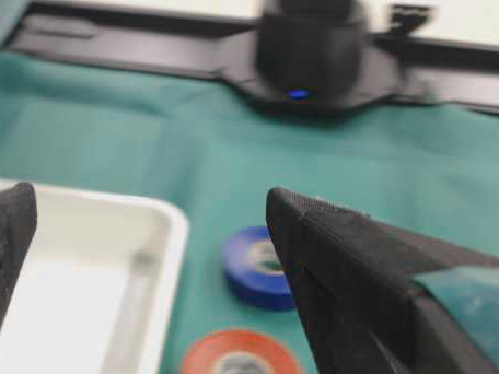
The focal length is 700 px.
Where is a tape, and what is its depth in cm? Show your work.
Location: (233, 367)
Opposite edges: (183, 367), (300, 367)
Size in the image = 300 - 183 = 117 px
Actual size ≈ 7.4 cm
Distance = focal length × actual size / size in the image = 700 × 7.4 / 117 = 44.3 cm
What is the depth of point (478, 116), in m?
0.754
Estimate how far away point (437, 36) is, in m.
0.942
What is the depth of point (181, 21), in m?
0.938
